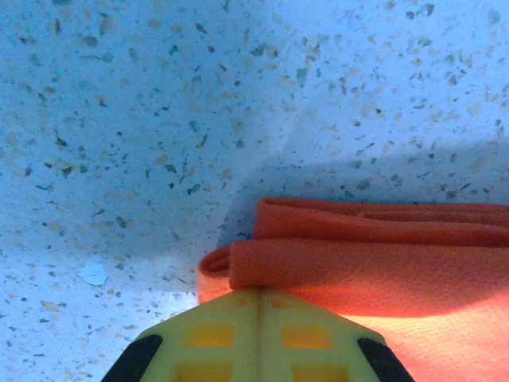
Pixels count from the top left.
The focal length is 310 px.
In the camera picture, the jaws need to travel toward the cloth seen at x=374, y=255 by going up.
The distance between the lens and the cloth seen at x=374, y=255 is 3 inches.
